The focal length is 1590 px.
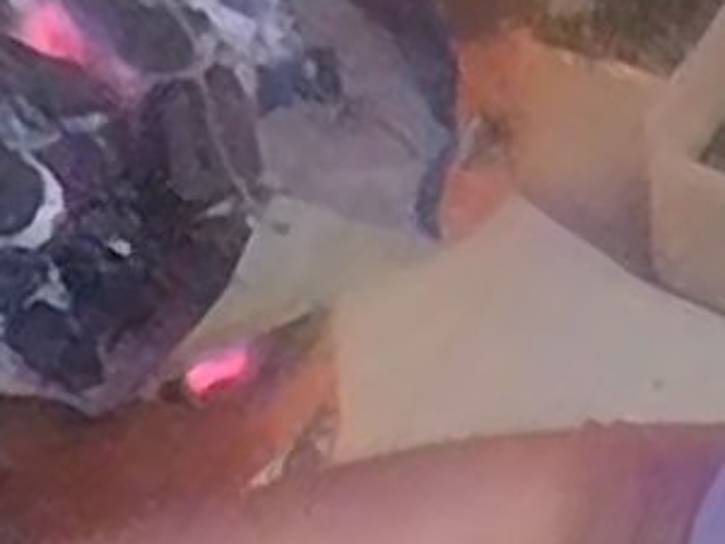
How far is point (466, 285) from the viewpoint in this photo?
34.27 inches

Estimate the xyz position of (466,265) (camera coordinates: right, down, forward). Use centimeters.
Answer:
(5.7, -0.3, 86.6)

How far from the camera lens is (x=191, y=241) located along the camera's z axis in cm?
58.3

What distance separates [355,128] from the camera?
2.025 feet

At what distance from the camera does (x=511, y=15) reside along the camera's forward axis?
2.364 ft

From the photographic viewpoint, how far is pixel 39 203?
0.580 metres

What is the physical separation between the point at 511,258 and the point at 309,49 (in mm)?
249

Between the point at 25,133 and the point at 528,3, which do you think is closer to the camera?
the point at 25,133

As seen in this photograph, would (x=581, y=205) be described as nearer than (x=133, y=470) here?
No

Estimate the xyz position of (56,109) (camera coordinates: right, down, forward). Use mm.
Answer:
(-107, -57, 580)

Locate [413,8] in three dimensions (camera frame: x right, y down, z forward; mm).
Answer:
(21, -107, 655)

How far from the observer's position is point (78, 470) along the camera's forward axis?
2.144 ft

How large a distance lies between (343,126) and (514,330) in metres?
0.282

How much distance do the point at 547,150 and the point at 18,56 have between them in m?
0.391

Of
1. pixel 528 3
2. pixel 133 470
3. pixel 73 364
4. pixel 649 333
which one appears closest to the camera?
pixel 73 364

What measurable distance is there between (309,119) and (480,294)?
270 mm

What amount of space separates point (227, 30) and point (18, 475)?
0.662 feet

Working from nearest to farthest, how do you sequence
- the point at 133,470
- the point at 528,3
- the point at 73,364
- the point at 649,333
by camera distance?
the point at 73,364 < the point at 133,470 < the point at 528,3 < the point at 649,333

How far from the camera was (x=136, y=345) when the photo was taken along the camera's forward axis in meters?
0.566

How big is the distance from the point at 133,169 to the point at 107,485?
0.143 m

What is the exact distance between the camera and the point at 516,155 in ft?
2.876

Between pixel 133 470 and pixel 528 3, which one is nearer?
pixel 133 470

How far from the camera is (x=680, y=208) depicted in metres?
0.770
